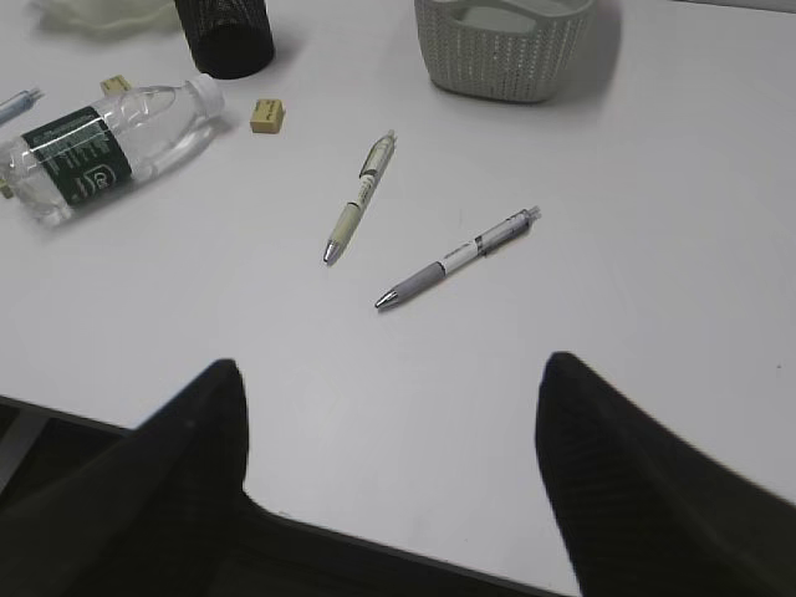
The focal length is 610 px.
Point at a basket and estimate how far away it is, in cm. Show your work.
Location: (506, 50)
Edge pixels: (422, 51), (576, 51)
Apparent span = 576 - 422 = 154 px
Real span ≈ 12.5 cm
Distance from the camera = focal length * real span / apparent span = 610 * 12.5 / 154 = 49.5 cm
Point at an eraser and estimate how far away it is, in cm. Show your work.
Location: (269, 111)
Edge pixels: (253, 115), (283, 117)
Apparent span = sqrt((283 - 253)^2 + (117 - 115)^2) = 30 px
Real span ≈ 2.4 cm
Distance from the camera = focal length * real span / apparent span = 610 * 2.4 / 30 = 48.8 cm
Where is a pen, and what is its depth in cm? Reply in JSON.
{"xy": [506, 230], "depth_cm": 42.9}
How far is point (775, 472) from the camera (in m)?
0.328
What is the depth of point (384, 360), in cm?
37.7
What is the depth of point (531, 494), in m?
0.325
